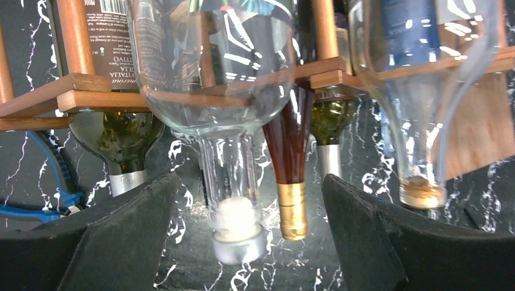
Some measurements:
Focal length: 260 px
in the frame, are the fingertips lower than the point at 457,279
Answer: No.
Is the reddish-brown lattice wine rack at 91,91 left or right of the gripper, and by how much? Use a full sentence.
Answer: To line the gripper up with the reddish-brown lattice wine rack at 91,91, it needs to move 8.4 centimetres to the left.
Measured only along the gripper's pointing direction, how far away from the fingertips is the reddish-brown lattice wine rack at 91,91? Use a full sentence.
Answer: Along the tool axis, the reddish-brown lattice wine rack at 91,91 sits beyond the tool tip by 3.0 centimetres.
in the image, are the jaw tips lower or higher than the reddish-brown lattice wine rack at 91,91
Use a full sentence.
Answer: The jaw tips are lower in the image.
